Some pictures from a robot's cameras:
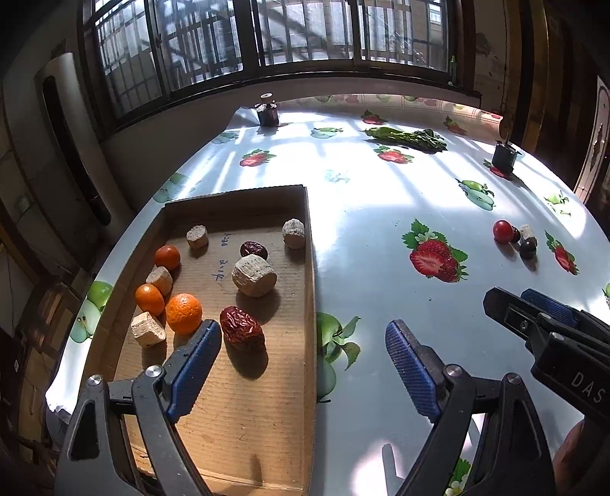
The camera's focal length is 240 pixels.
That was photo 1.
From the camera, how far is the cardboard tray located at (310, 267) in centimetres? 19.1
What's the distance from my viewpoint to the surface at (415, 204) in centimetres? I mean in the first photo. 28.6
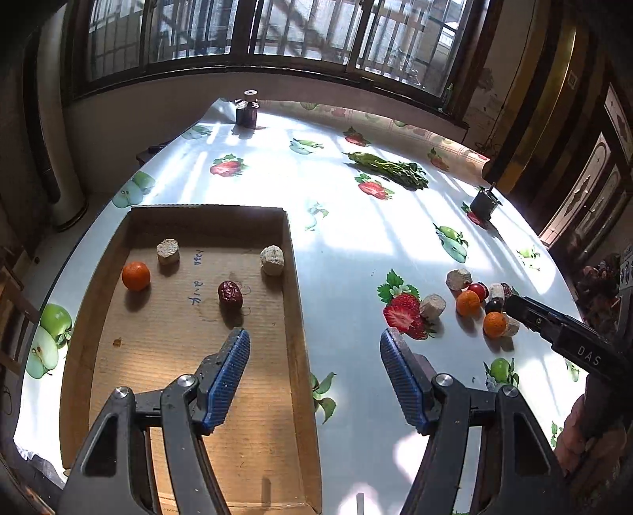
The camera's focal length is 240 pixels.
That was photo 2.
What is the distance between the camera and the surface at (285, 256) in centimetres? 24.8
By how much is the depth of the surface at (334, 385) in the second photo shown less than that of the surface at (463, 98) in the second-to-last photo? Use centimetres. 70.8
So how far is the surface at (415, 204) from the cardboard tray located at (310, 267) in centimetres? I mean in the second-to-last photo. 19.0
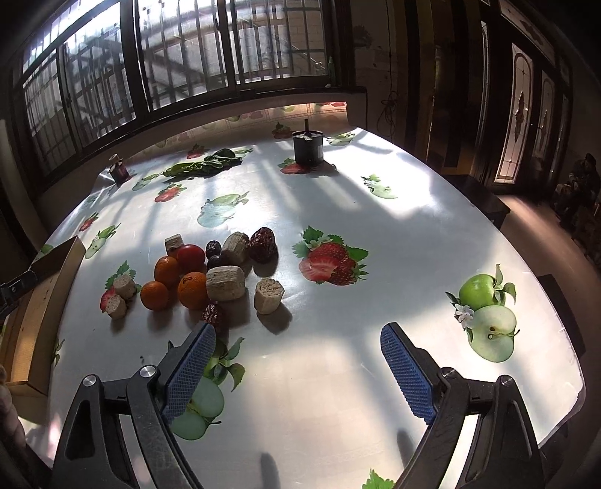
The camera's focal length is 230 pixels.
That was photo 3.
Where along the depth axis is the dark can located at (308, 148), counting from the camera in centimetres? 39.4
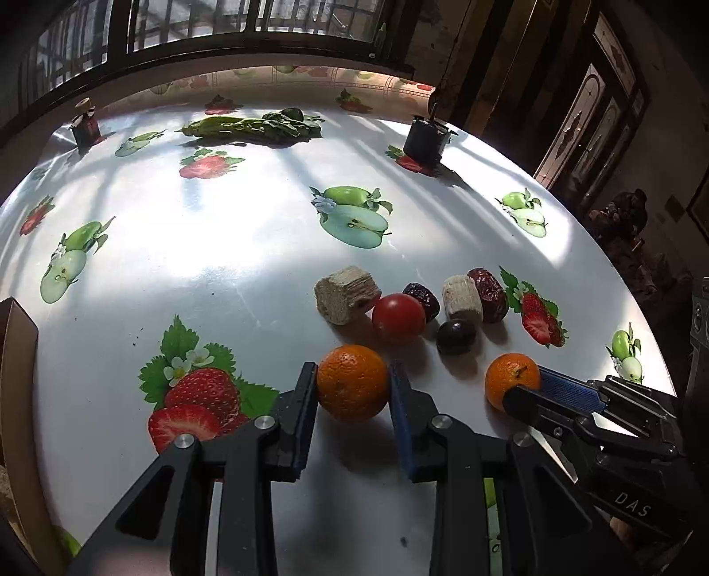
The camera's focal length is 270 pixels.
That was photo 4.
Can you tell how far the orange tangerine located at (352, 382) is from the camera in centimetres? 10.4
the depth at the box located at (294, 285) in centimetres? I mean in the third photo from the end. 21.2
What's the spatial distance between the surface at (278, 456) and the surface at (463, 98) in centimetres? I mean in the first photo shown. 163.9
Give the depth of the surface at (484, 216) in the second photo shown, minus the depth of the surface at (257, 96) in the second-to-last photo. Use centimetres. -56.6
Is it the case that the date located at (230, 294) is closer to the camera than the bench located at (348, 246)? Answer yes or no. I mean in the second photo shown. Yes.
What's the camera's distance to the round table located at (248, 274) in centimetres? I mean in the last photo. 16.6
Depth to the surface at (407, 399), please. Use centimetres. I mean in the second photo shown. 7.5
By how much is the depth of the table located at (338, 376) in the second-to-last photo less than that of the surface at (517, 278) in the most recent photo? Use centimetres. 7.9
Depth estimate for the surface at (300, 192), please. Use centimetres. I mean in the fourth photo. 23.3
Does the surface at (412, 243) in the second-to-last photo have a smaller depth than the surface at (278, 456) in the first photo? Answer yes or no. No.
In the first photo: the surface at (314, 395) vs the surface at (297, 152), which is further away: surface at (297, 152)
